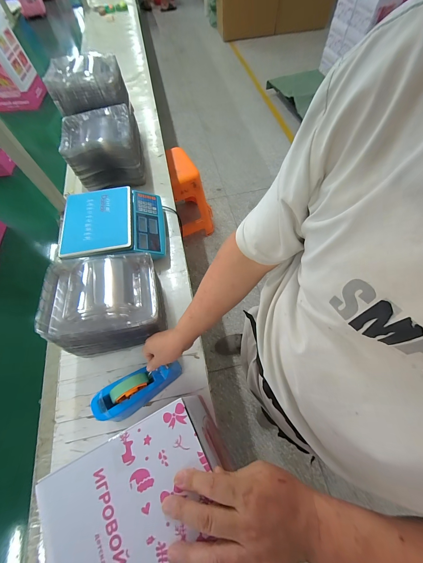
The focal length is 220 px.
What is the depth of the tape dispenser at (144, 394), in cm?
55.1
